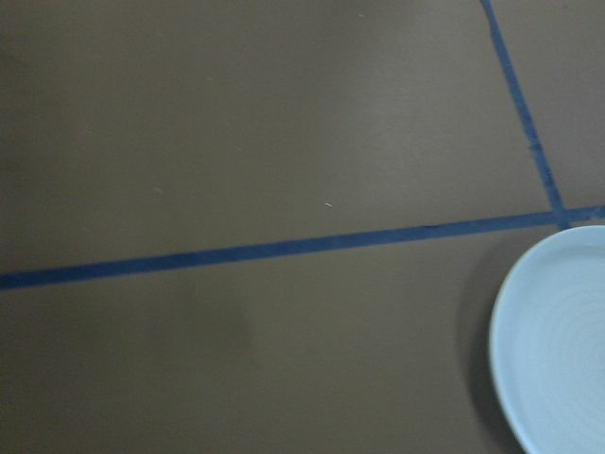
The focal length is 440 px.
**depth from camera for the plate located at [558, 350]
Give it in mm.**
303 millimeters

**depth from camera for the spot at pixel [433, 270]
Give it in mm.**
304 millimeters

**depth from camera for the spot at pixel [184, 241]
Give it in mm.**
283 millimeters

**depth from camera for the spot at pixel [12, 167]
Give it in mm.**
279 millimeters

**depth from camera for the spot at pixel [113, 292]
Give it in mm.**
269 millimeters

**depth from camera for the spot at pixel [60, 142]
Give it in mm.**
288 millimeters

